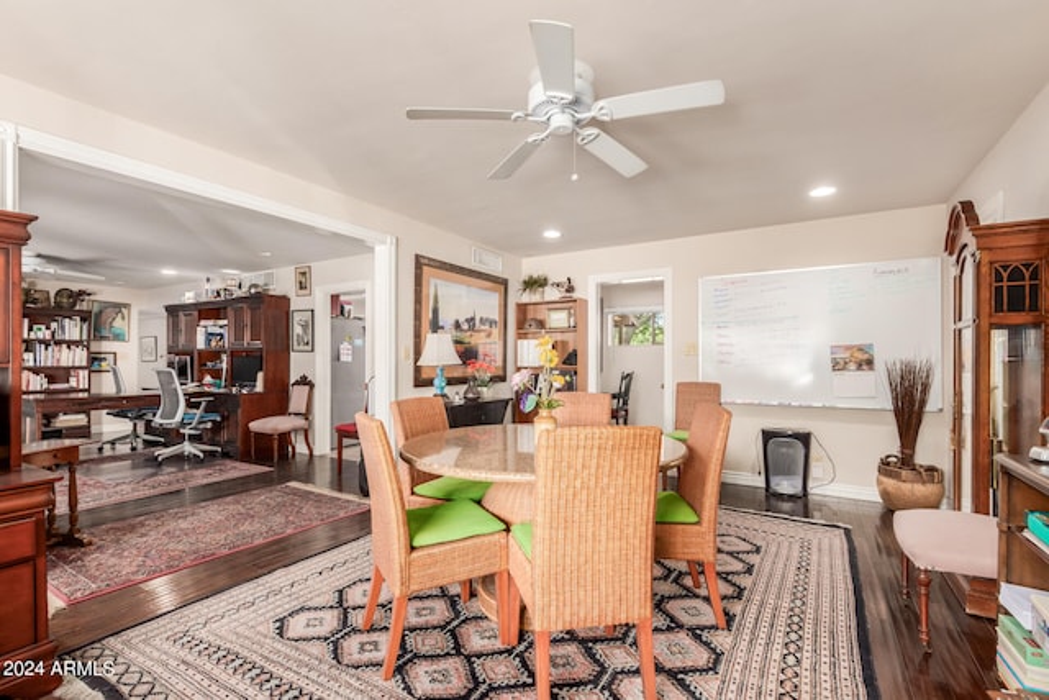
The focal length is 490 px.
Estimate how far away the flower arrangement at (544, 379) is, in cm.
221.5
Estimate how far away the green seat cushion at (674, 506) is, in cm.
219.1
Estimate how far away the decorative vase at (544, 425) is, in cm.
202.1
